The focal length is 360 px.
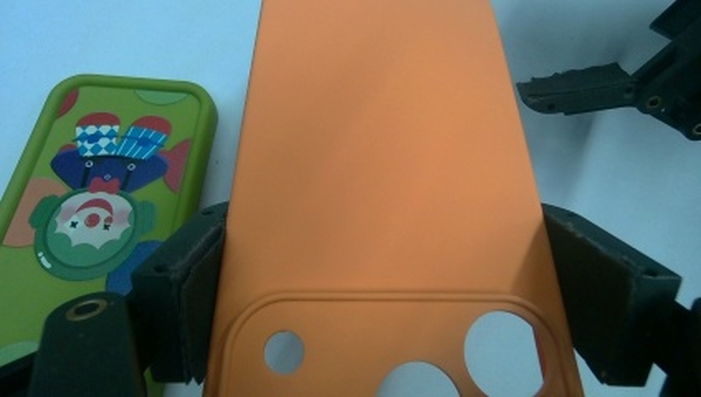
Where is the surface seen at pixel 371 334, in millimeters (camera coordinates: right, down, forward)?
(4, 25, 67)

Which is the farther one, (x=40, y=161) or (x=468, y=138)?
(x=40, y=161)

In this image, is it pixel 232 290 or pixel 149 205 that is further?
pixel 149 205

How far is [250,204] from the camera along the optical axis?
0.076 meters

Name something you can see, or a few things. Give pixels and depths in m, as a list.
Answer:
- orange phone case (381, 166): 0.080 m
- green clown-print case (90, 199): 0.150 m

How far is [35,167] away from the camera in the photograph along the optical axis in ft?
0.502

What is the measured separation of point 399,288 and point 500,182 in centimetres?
3.3

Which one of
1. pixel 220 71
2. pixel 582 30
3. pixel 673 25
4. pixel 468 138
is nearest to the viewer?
pixel 468 138

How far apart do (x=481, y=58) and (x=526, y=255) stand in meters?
0.052

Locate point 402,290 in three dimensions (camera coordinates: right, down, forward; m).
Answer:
(0.010, 0.018, 0.070)

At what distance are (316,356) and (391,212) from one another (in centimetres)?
3.2

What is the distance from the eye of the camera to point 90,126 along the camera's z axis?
0.163 metres

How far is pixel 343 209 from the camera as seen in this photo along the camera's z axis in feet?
0.249

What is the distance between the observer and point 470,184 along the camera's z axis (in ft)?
0.261

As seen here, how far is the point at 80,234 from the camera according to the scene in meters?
0.144

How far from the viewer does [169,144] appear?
163mm

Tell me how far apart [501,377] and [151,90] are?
0.677ft

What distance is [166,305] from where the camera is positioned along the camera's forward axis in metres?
0.059
